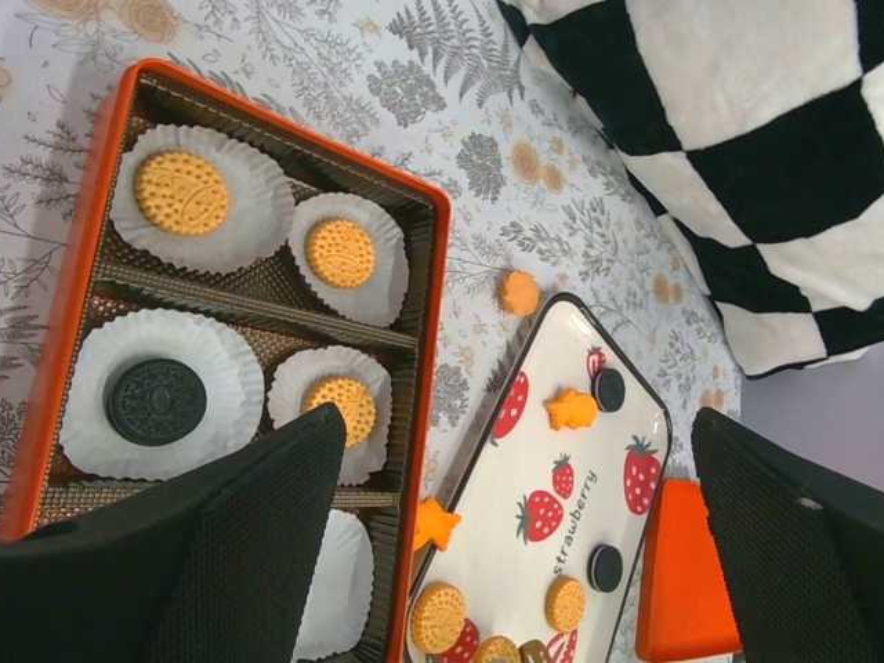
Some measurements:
Question: How far forward of the tool tip is the strawberry-print plate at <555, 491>, along the tool axis? Round it.
Answer: 17 centimetres

Question: Is the gripper more to the left than the orange fish-shaped cracker at <571, 408> is? Answer yes or no.
Answer: Yes

Question: Looking down the gripper's axis, how far ahead of the tips is the orange box at <116, 282>? Round it.
Answer: 12 centimetres

Question: what's the side-to-side gap from the fingers to the orange box at <116, 282>
Round it.
Answer: 19 centimetres to the left

Question: Forward gap along the gripper's axis between gripper tips and the orange fish-shaped cracker at <571, 408>? Round it.
Answer: 23 centimetres

Question: The strawberry-print plate left of the gripper? Answer yes or no.
Answer: No

